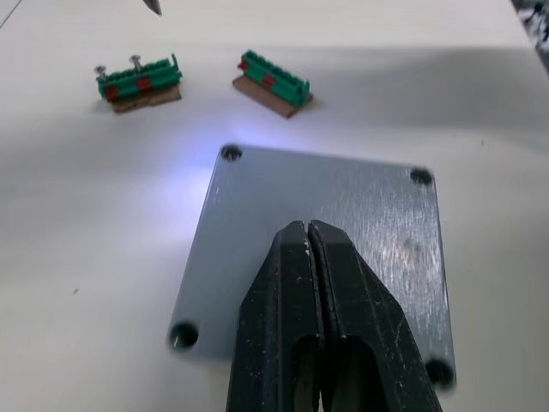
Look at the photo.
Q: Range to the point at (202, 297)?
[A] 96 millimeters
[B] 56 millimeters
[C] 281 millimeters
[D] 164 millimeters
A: A
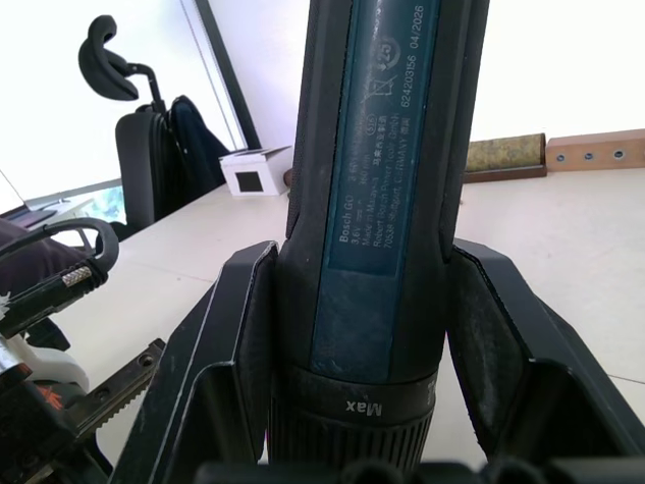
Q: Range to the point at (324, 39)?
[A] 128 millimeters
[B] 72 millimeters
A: B
